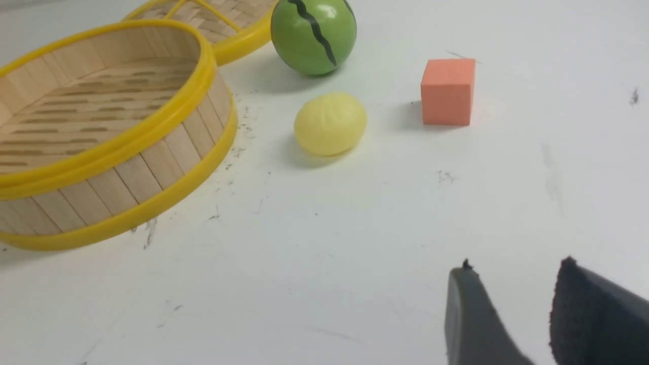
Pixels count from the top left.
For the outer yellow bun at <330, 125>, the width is 51 millimetres.
